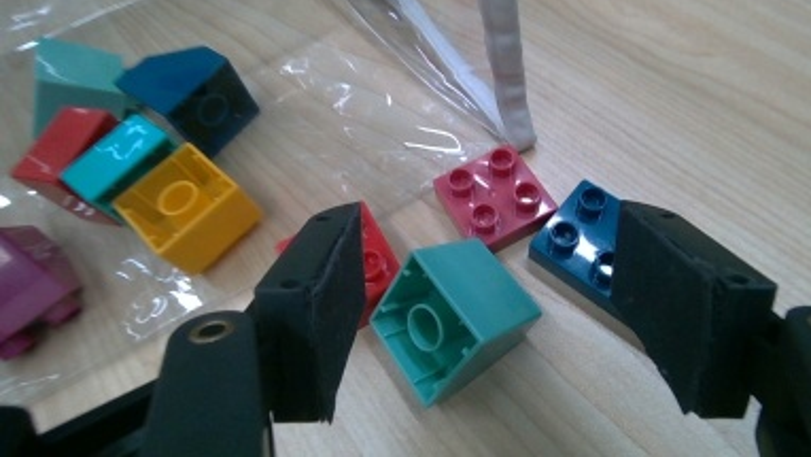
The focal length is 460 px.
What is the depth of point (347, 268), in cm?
8.6
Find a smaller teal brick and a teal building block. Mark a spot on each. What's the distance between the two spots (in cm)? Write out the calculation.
Smaller teal brick: at (124, 156), depth ~ 15.2 cm
Teal building block: at (455, 315), depth ~ 12.4 cm
Offset in the image plane ~ 11.8 cm
Depth offset = 15.2 - 12.4 = 2.8 cm
Total distance = sqrt(offset in the image plane**2 + depth offset**2) = sqrt(11.8**2 + 2.8**2) = 12.1 cm
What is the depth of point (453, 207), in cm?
15.5
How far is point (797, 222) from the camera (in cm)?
15.0
